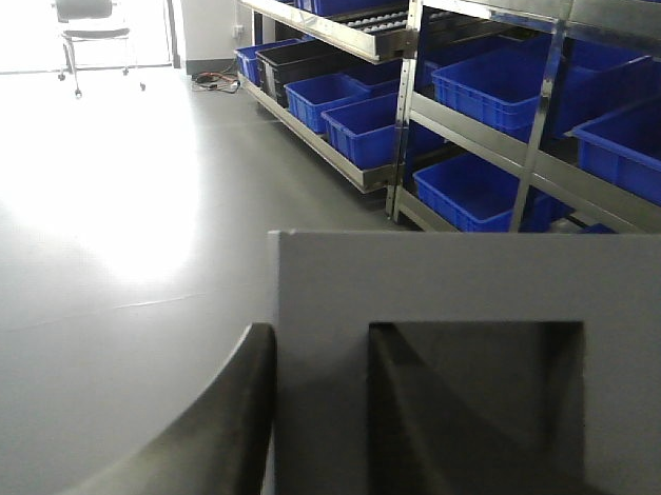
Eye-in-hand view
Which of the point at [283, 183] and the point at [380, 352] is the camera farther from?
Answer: The point at [283, 183], I'd say.
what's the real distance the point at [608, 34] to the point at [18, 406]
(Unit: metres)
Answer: Around 1.72 meters.
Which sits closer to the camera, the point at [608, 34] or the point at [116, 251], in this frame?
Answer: The point at [608, 34] is closer.
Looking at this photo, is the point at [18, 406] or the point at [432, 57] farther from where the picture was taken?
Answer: It's the point at [432, 57].
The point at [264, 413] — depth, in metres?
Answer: I'd estimate 0.10 meters.
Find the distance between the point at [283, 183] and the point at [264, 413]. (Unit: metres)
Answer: About 2.53 meters.
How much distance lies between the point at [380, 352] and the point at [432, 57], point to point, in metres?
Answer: 2.09 meters or so.
